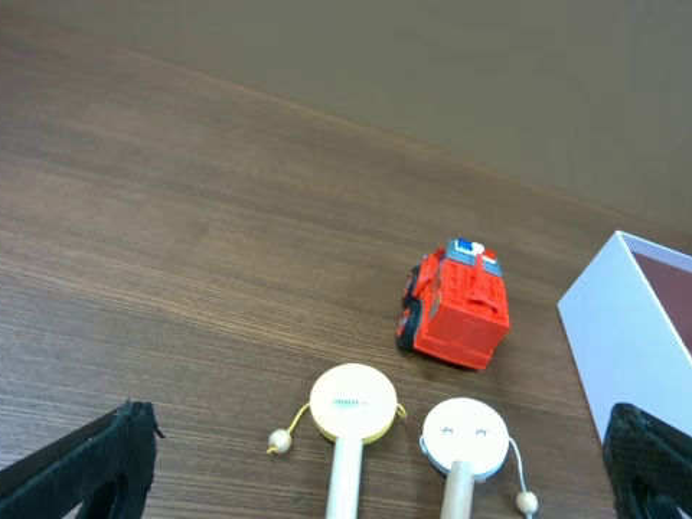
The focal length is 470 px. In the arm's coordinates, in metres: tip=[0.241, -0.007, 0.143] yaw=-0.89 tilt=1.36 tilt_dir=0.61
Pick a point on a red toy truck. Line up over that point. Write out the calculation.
Red toy truck: pixel (454, 325)
Going straight down, the gripper lands: below the image
Offset right in the image: about 0.083 m
Offset up in the image: about 0.147 m
Image right, in the arm's axes = (cos(yaw), sin(yaw)) = (cos(-0.89), sin(-0.89)) = (0.629, -0.777)
Image up, in the arm's axes = (-sin(yaw), cos(yaw)) = (0.777, 0.629)
Move = offset right * image right + offset up * image up = 0.083 * (0.629, -0.777) + 0.147 * (0.777, 0.629) = (0.166, 0.028) m
New position = tip + move = (0.241, -0.007) + (0.166, 0.028) = (0.407, 0.021) m
Distance to move = sqrt(0.166^2 + 0.028^2) = 0.168 m
Already lined up (within 0.02 m)? 0.168 >= 0.02, so no
